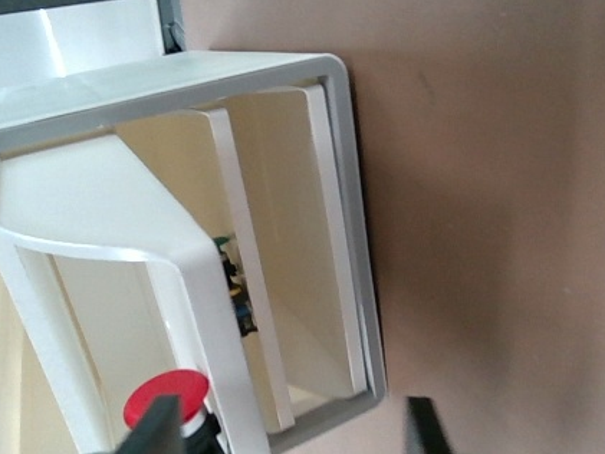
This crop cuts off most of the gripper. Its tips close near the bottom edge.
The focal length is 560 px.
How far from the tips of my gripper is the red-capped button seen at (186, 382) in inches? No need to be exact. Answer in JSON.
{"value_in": 5}
